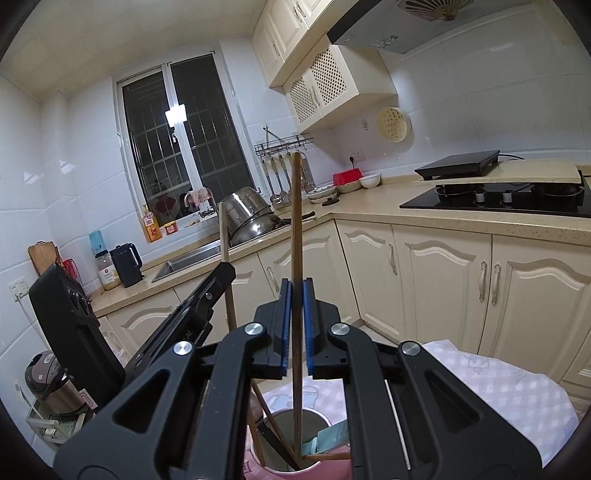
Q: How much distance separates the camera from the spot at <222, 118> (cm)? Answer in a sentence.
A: From where the picture was taken, the spot at <222, 118> is about 151.0 cm away.
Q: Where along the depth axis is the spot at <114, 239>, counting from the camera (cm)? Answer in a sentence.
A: In camera coordinates, the spot at <114, 239> has a depth of 117.6 cm.
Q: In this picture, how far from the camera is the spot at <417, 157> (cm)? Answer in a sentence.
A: The camera sees the spot at <417, 157> at a depth of 116.6 cm.
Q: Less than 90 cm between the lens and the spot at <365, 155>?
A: no
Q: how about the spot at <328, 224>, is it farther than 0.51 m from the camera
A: yes
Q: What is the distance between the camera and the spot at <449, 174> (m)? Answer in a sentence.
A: The spot at <449, 174> appears at a camera distance of 0.635 m.
